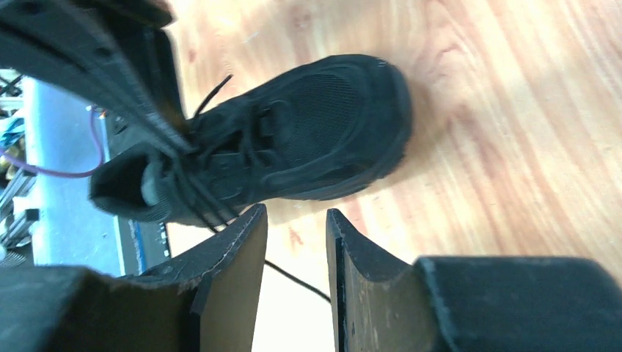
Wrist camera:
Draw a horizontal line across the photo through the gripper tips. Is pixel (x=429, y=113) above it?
Yes.
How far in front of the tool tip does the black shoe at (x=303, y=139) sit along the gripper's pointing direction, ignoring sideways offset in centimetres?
Counting only the direction the gripper points, the black shoe is ahead of the jaw tips by 5.8cm.
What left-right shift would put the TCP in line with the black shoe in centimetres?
The off-center distance of the black shoe from the gripper centerline is 0.3cm right.
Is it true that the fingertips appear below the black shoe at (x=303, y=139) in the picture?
Yes.
